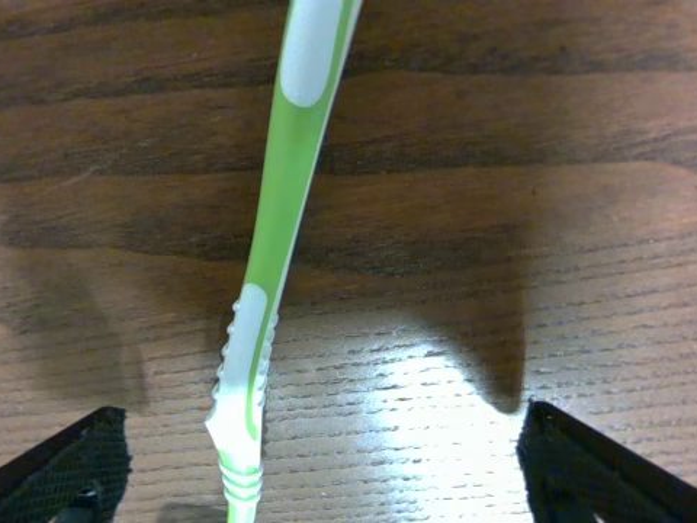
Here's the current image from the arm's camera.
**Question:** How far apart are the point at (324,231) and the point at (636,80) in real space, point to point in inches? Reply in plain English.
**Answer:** Around 2.3 inches.

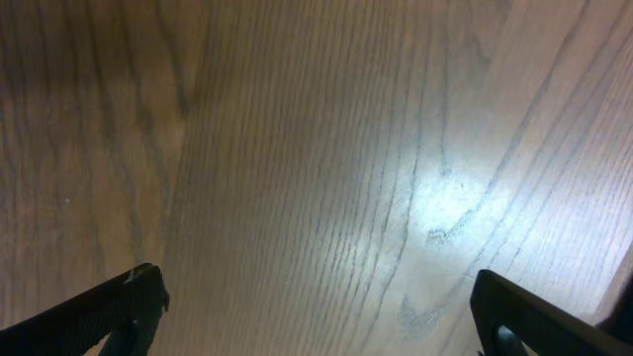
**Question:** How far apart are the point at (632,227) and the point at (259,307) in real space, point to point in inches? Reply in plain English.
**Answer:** Around 12.1 inches.

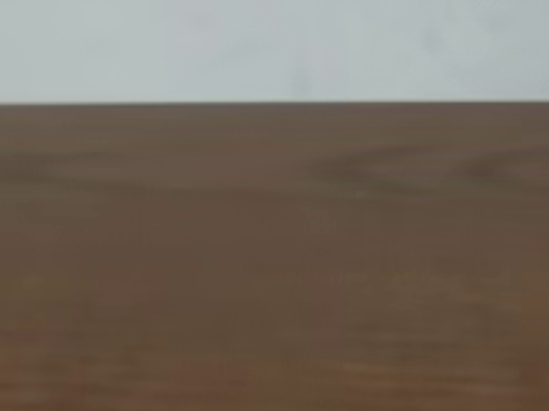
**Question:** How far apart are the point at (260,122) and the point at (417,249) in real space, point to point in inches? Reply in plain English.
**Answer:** Around 7.3 inches.

